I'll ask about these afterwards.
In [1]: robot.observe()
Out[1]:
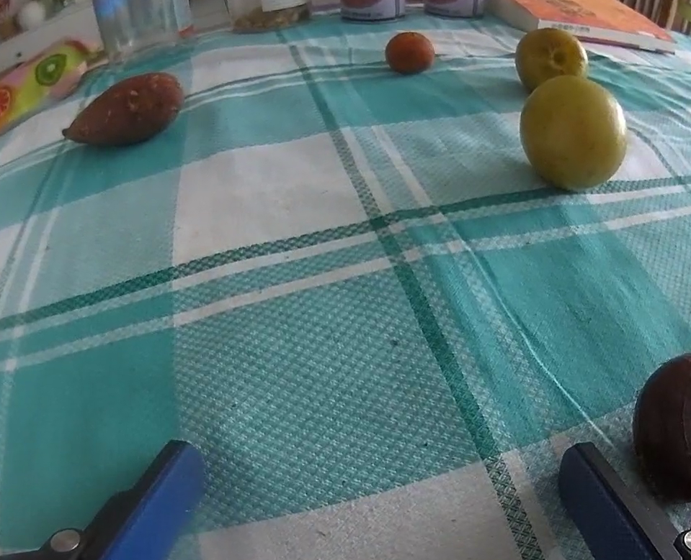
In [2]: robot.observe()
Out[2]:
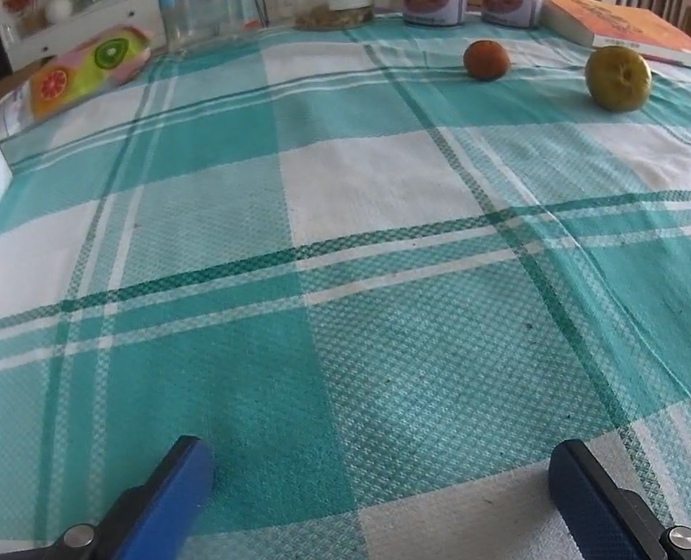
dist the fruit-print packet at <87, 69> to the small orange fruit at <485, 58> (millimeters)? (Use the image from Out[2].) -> 329mm
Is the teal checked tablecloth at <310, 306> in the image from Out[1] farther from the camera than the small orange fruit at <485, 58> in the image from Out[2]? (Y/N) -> N
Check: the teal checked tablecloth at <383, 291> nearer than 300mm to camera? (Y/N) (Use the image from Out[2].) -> Y
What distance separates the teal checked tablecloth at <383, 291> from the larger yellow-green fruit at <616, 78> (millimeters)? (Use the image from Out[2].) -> 226mm
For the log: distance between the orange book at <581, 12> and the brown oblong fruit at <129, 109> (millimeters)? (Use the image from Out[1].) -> 429mm
